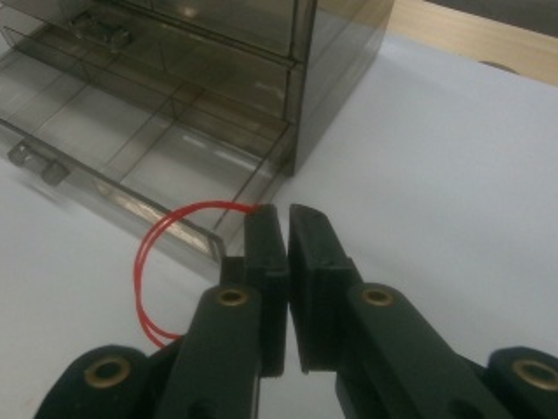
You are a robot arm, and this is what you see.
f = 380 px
Prompt: Looking at this photo, what's the depth of point (x=231, y=135)? Use cm. Roughly is fine.
Response: 22 cm

Prompt: how far away is point (x=314, y=196) from point (x=197, y=77)
Use cm. Roughly is fine.
Response: 9 cm

Prompt: What distance separates point (x=314, y=196) from the camera? Use cm. Roughly is fine.
Response: 21 cm

Prompt: nearer the camera? point (x=290, y=261) or point (x=18, y=145)
Response: point (x=290, y=261)

Prompt: What distance separates point (x=108, y=159) from the camera? Use cm. Roughly is fine.
Response: 21 cm

Prompt: Is point (x=197, y=77) less than 27 cm away from where the picture was taken? True or false?
Response: true

Prompt: Distance between point (x=290, y=261) and point (x=18, y=145) please
Use cm. Roughly is fine.
Response: 18 cm

Prompt: How far from the camera would you say point (x=384, y=238) is? Use cm. Roughly is fine.
Response: 20 cm

